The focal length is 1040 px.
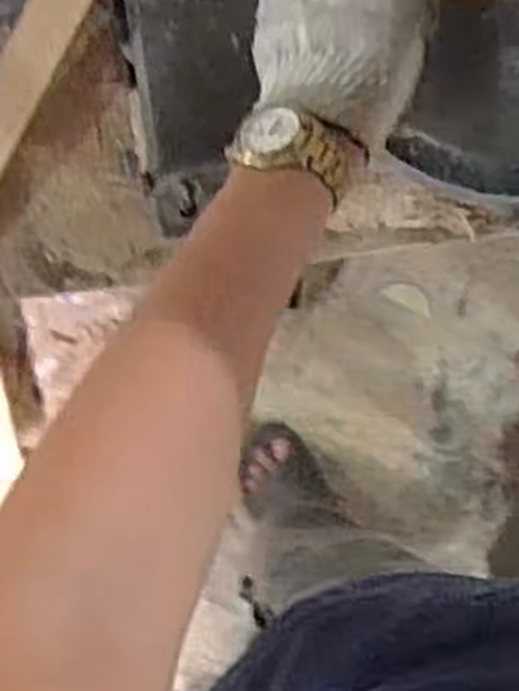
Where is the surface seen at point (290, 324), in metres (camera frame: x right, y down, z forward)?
(0.040, -0.028, 1.308)

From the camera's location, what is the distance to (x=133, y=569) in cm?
34.7

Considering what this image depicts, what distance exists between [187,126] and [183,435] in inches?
9.97

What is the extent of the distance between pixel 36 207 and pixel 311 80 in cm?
21.6

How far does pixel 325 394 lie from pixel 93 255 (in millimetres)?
759

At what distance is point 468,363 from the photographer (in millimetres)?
1349

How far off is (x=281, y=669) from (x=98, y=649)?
0.708 feet

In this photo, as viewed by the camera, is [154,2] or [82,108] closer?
[154,2]

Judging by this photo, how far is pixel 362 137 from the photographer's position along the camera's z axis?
484 millimetres

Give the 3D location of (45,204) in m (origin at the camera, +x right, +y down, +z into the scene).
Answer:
(-0.128, -0.085, 0.617)

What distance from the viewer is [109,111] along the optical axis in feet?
1.999

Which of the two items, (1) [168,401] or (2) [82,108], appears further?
(2) [82,108]

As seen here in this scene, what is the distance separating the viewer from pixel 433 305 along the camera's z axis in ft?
4.473

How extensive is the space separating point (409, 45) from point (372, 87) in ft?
0.089

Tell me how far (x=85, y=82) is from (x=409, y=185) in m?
0.205

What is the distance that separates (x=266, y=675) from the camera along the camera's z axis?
529 mm

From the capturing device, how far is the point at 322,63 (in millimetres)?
472

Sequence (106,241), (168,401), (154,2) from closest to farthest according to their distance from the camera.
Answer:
1. (168,401)
2. (154,2)
3. (106,241)

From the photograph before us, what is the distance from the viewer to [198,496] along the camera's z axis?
37.9 centimetres

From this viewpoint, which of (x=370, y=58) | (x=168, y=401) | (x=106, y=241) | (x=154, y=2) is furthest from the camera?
(x=106, y=241)

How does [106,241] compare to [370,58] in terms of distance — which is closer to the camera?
[370,58]

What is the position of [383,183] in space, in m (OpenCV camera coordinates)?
(0.074, -0.097, 0.613)

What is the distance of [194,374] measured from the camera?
0.384 m
